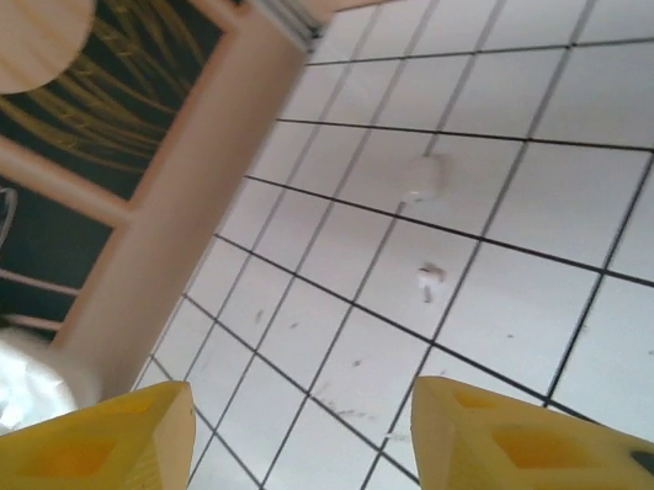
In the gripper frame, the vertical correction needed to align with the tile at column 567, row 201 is 83 millimeters down.
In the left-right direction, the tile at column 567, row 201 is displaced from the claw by 217 millimeters to the right.
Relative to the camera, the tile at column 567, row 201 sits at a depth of 385 millimeters.
